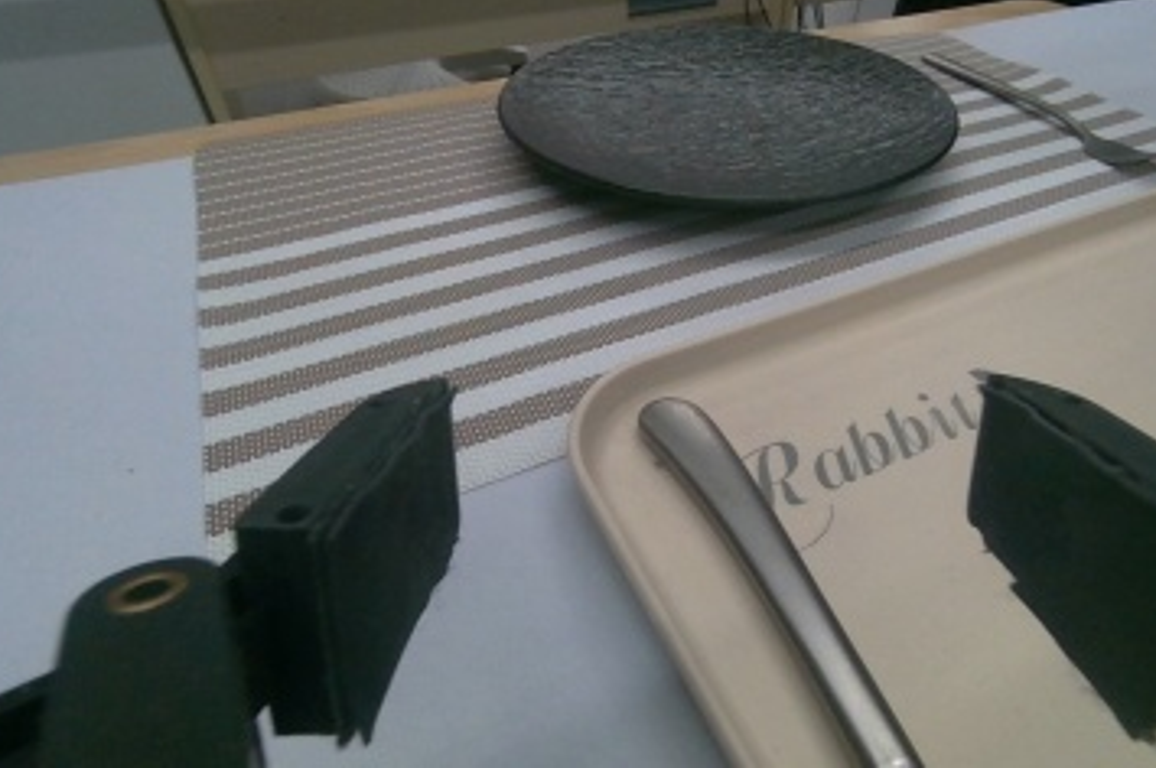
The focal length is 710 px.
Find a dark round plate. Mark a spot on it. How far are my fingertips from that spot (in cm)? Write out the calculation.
Where the fingertips would meet: at (703, 423), depth ≈ 11.4 cm
Dark round plate: at (724, 115), depth ≈ 34.3 cm
Ahead = object depth − fingertip depth = 34.3 − 11.4 = 22.9 cm
Right of the fingertips ≈ 3.0 cm
Down from the fingertips ≈ -13.4 cm
Total distance = √(ahead² + right² + down²) = √(22.9² + 3.0² + (-13.4)²) = 26.7 cm
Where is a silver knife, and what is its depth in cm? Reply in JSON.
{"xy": [682, 434], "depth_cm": 18.8}
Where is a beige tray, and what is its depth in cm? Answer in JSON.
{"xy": [1151, 304], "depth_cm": 24.1}
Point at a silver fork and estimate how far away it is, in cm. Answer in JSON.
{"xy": [1108, 151], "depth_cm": 33.4}
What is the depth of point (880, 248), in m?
0.269
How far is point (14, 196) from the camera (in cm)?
30.1
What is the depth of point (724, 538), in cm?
16.7
